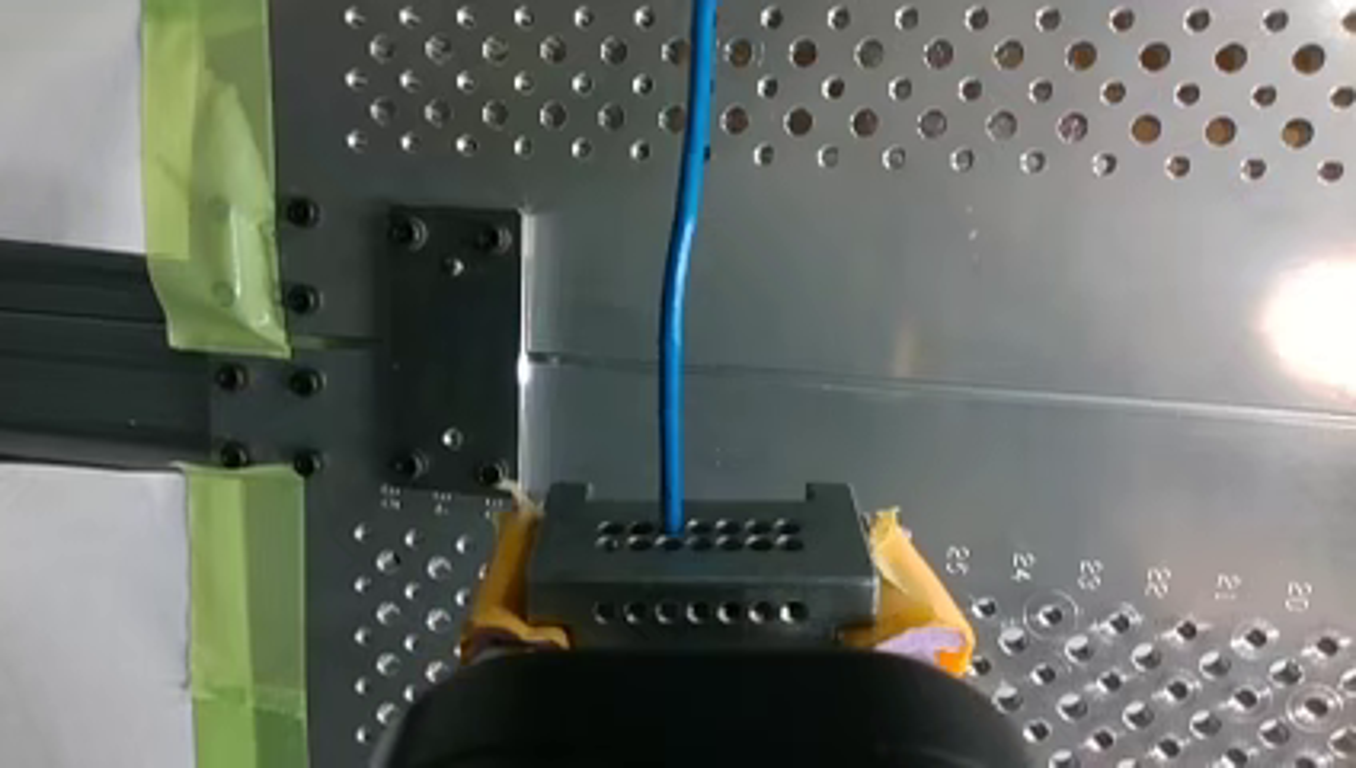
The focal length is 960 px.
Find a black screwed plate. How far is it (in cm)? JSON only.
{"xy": [452, 344], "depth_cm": 33.1}
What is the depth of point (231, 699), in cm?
38.0
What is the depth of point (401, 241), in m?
0.327
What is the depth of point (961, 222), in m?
0.294
